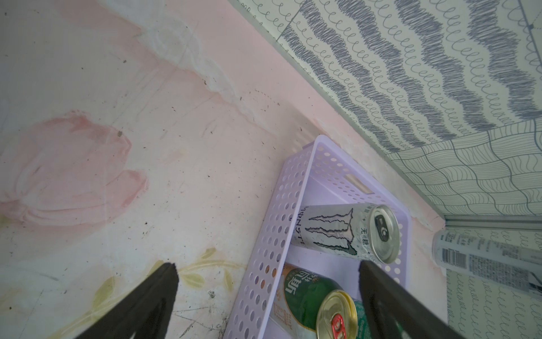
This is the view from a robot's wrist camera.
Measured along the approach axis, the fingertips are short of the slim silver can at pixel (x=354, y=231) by 8.0cm.
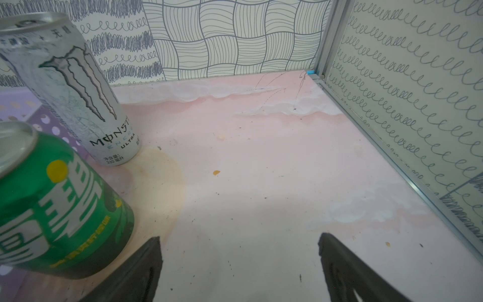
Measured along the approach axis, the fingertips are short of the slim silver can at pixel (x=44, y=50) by 8.3cm.
